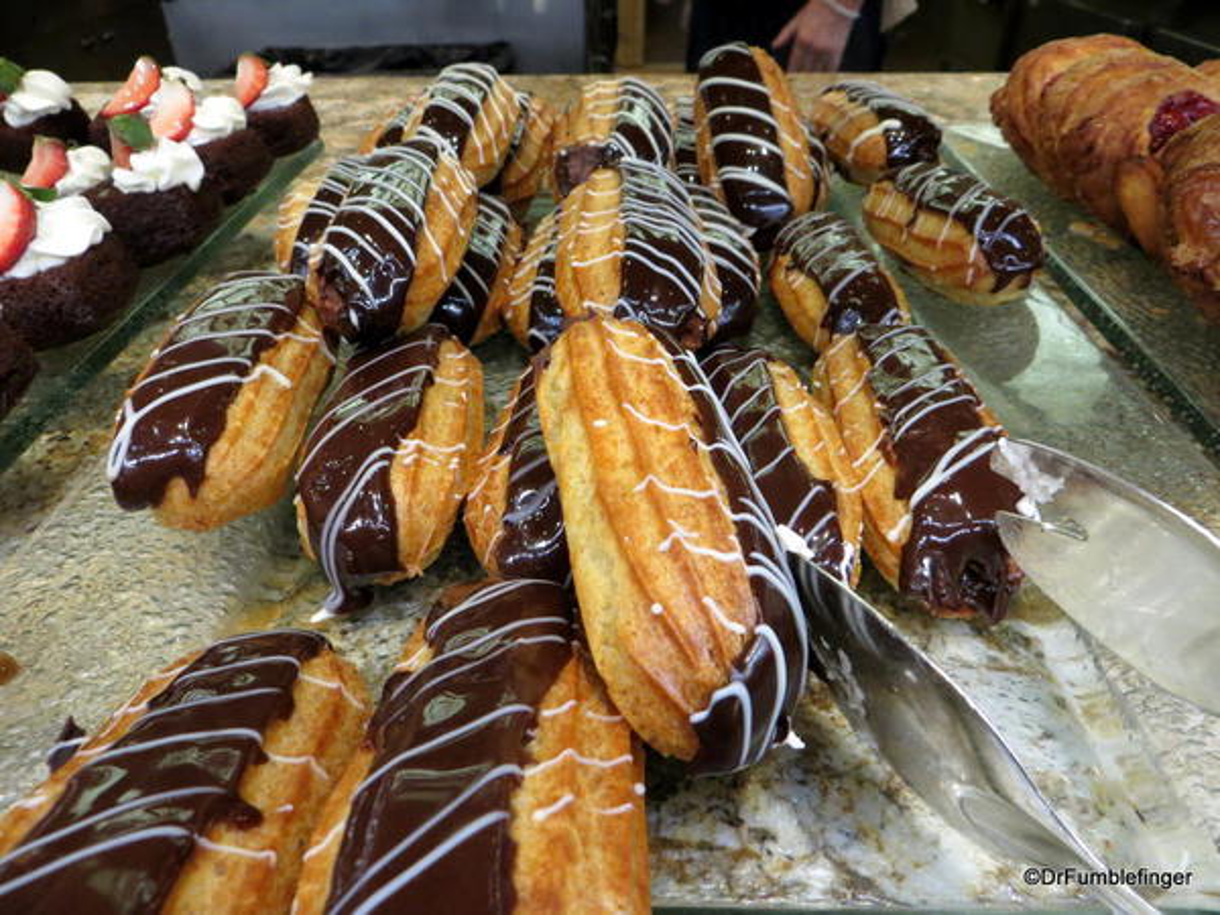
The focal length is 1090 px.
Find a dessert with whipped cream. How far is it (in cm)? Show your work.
Location: (157, 186)
Endpoints: (165, 259), (173, 84)
Apparent size = sqrt((173 - 165)**2 + (259 - 84)**2) = 175 px
Real size ~ 7.9 cm
Depth = focal length * real size / apparent size = 1090 * 7.9 / 175 = 49.2 cm
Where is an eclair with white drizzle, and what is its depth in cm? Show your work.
Location: (672, 550)
Endpoints: (594, 318), (741, 765)
Apparent size = sqrt((741 - 594)**2 + (765 - 318)**2) = 471 px
Real size ~ 11.5 cm
Depth = focal length * real size / apparent size = 1090 * 11.5 / 471 = 26.6 cm
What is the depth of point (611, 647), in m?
0.260
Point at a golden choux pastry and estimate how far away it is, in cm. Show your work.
Location: (222, 405)
Endpoints: (155, 515), (299, 277)
Apparent size = sqrt((299 - 155)**2 + (515 - 277)**2) = 278 px
Real size ~ 8.9 cm
Depth = focal length * real size / apparent size = 1090 * 8.9 / 278 = 34.9 cm
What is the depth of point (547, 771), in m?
0.242
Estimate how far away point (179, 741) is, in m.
0.253
